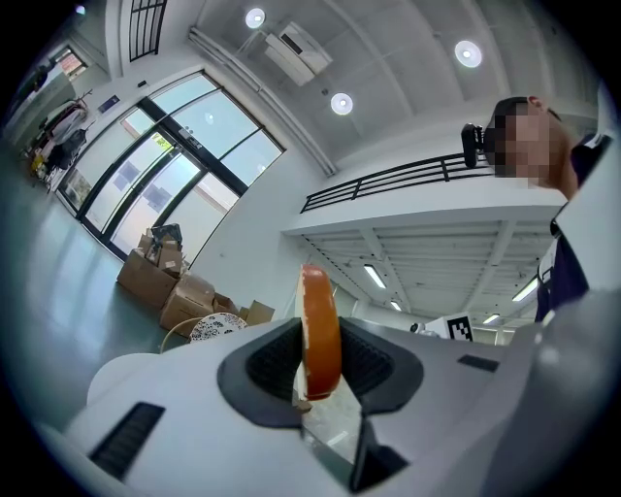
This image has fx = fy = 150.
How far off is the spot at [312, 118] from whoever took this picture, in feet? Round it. about 12 ft
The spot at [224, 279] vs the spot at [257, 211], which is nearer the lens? the spot at [224, 279]
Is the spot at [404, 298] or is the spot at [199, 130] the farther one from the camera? the spot at [404, 298]
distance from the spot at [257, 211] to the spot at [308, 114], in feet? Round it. about 12 ft
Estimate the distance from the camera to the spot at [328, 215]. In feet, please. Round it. about 8 ft
